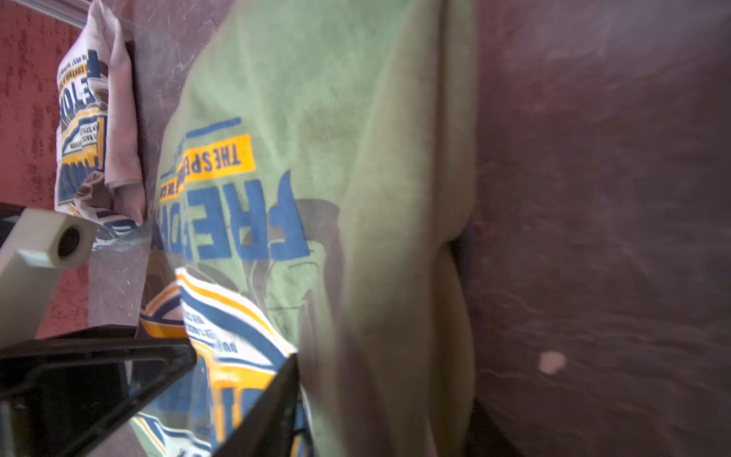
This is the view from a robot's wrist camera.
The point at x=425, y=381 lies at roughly 7.8 cm from the camera.
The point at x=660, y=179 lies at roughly 6.4 cm from the camera.
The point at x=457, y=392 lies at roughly 7.5 cm from the camera.
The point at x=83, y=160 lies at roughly 31.1 cm from the camera.
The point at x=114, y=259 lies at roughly 36.0 cm from the camera.
